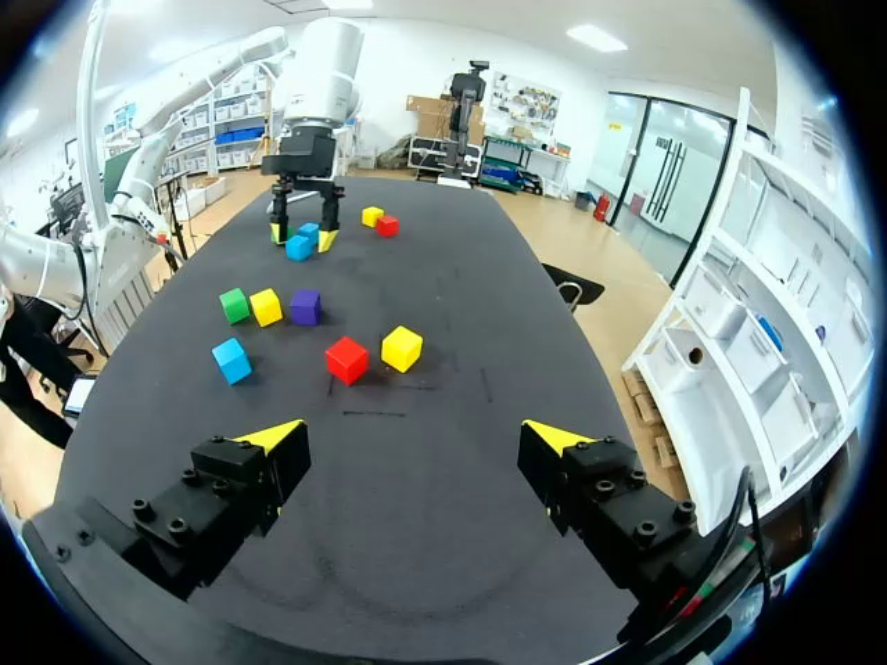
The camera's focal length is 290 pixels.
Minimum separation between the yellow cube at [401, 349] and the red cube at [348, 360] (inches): 0.8
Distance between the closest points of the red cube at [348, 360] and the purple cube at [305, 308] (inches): 2.5
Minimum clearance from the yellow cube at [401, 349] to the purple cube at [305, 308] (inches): 3.5
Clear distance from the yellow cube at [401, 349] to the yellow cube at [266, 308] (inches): 5.3
